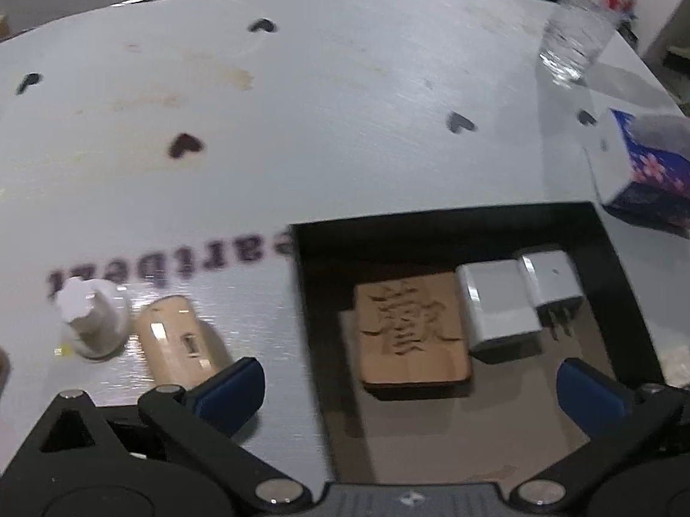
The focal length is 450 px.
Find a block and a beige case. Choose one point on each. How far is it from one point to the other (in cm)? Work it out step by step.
Block: pixel (411, 331), depth ≈ 26.0 cm
Beige case: pixel (179, 345), depth ≈ 20.4 cm
Difference in the image plane ≈ 11.9 cm
Depth difference = 26.0 − 20.4 = 5.6 cm
Distance = √(difference in the image plane² + depth difference²) = √(11.9² + 5.6²) = 13.2 cm
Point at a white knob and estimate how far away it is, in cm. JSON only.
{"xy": [90, 321], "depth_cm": 20.6}
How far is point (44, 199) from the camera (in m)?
0.26
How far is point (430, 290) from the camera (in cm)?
27.5
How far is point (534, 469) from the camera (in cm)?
25.5
